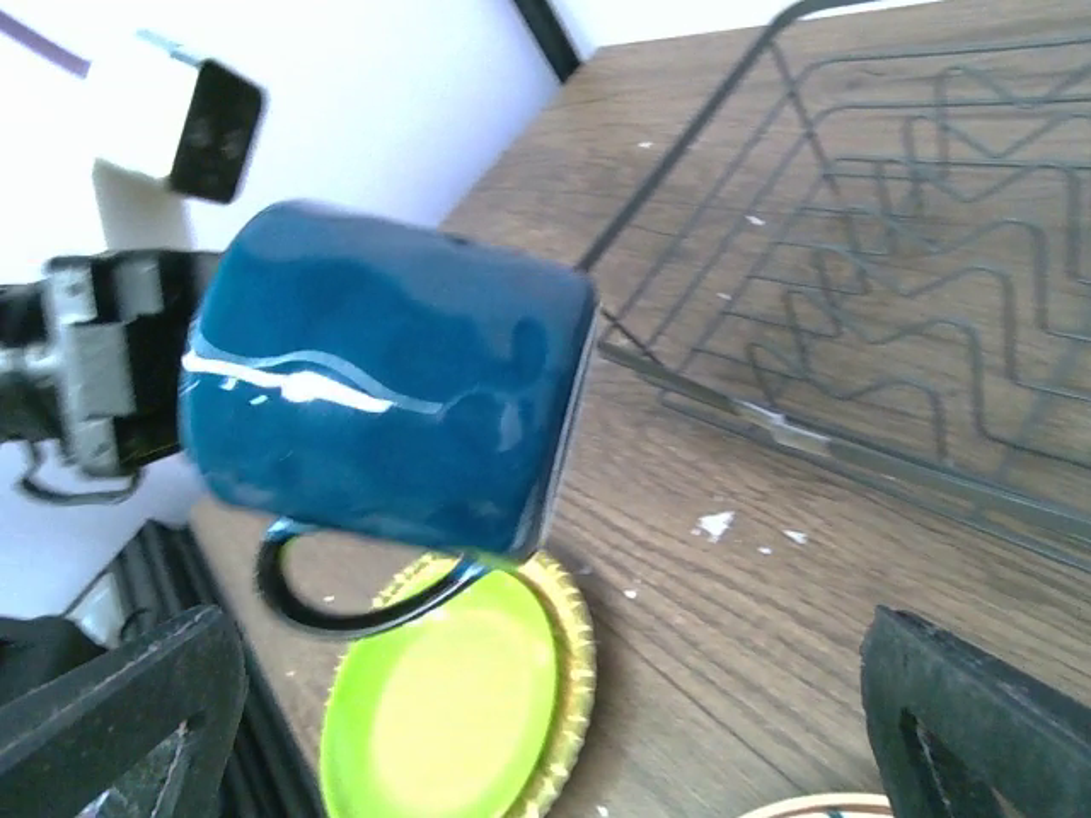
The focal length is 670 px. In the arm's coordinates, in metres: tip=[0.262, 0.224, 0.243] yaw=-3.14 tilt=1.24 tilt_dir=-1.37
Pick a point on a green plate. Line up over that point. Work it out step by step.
Green plate: pixel (440, 706)
Going straight down, the gripper lands: below the image
Offset right in the image ≈ -0.197 m
Offset up in the image ≈ 0.088 m
Image right, in the arm's axes = (cos(yaw), sin(yaw)) = (cos(-3.14), sin(-3.14)) = (-1.000, -0.002)
Image up, in the arm's axes = (-sin(yaw), cos(yaw)) = (0.002, -1.000)
Move = offset right · image right + offset up · image up = -0.197 · (-1.000, -0.002) + 0.088 · (0.002, -1.000) = (0.197, -0.088) m
New position = tip + move = (0.262, 0.224) + (0.197, -0.088) = (0.459, 0.136) m
Length of the move = √(0.197² + (-0.088)²) = 0.216 m
Lined up before moving (within 0.02 m)? 0.216 ≥ 0.02, so no
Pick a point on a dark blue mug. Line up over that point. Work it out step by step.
Dark blue mug: pixel (384, 374)
Going straight down, the gripper lands: below the image
Offset right in the image ≈ -0.034 m
Offset up in the image ≈ 0.063 m
Image right, in the arm's axes = (cos(yaw), sin(yaw)) = (cos(-3.14), sin(-3.14)) = (-1.000, -0.002)
Image up, in the arm's axes = (-sin(yaw), cos(yaw)) = (0.002, -1.000)
Move = offset right · image right + offset up · image up = -0.034 · (-1.000, -0.002) + 0.063 · (0.002, -1.000) = (0.034, -0.063) m
New position = tip + move = (0.262, 0.224) + (0.034, -0.063) = (0.296, 0.161) m
Length of the move = √(0.034² + (-0.063)²) = 0.072 m
Lined up before moving (within 0.02 m)? 0.072 ≥ 0.02, so no
